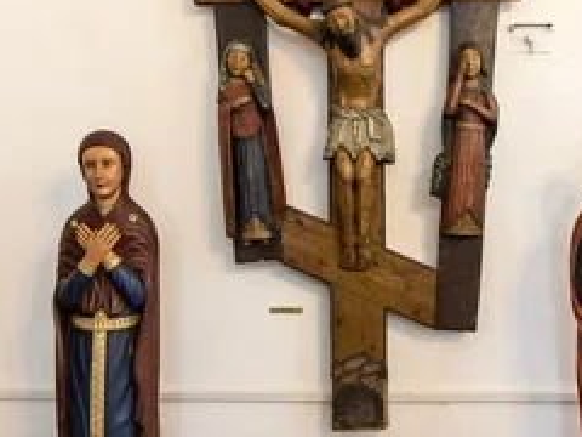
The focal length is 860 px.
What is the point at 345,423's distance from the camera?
8.36 feet

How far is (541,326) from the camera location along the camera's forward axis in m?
2.56

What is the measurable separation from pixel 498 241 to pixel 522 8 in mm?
694

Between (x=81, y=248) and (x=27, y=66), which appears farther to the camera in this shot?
(x=27, y=66)

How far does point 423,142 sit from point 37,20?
48.2 inches

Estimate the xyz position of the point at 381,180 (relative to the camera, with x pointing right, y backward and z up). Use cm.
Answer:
(27, -250, 11)

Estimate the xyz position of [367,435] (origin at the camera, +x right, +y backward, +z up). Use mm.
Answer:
(231, -2624, -642)

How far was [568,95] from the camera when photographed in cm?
249

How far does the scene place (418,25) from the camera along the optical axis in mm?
2497

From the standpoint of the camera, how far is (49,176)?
2.65 meters

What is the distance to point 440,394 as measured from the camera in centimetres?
258

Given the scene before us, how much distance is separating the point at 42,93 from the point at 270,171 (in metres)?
0.75

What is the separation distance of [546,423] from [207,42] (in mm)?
1518

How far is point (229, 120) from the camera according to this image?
2.42 m

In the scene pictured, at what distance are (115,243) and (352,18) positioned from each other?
869 millimetres

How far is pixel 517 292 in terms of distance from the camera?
256 centimetres

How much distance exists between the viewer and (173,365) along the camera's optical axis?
8.70 ft

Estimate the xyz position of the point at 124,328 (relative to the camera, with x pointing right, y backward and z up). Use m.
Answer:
(-0.42, -2.23, -0.27)

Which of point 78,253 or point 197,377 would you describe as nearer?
point 78,253

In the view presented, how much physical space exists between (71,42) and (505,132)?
133 centimetres
